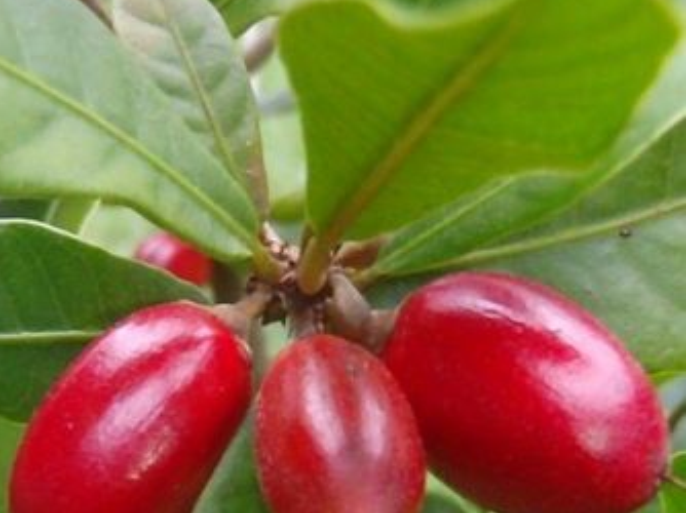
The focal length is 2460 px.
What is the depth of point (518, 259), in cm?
21.0
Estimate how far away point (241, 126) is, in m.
0.209
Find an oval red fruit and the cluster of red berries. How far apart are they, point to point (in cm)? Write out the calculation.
Oval red fruit: at (528, 401), depth ~ 18.4 cm
Cluster of red berries: at (344, 425), depth ~ 18.4 cm
Difference in the image plane ~ 1.4 cm
Depth difference = 18.4 - 18.4 = 0.0 cm
Distance = sqrt(difference in the image plane**2 + depth difference**2) = sqrt(1.4**2 + 0.0**2) = 1.4 cm
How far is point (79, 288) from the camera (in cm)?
20.2
